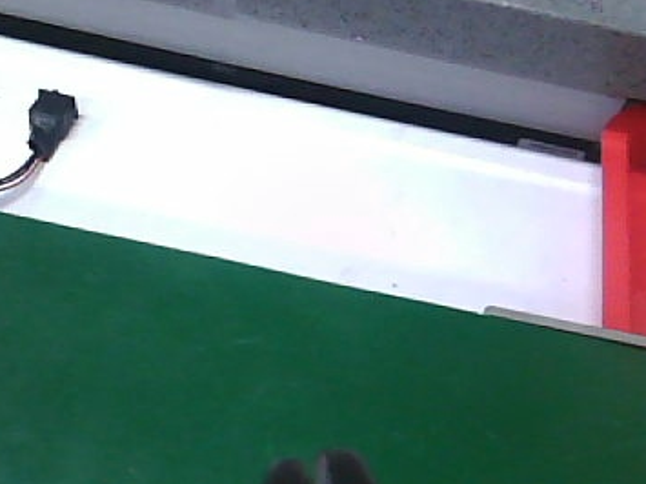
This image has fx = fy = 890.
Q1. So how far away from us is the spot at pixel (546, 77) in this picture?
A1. I'd estimate 46.9cm.

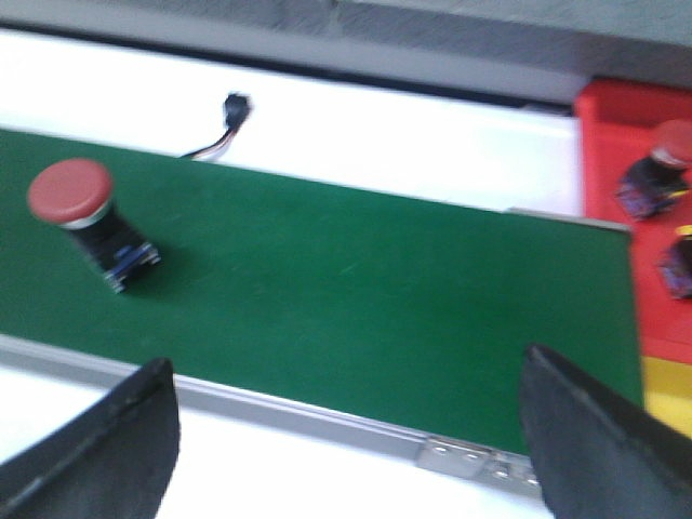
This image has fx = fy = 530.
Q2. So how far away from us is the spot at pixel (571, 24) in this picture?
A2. I'd estimate 41.0cm.

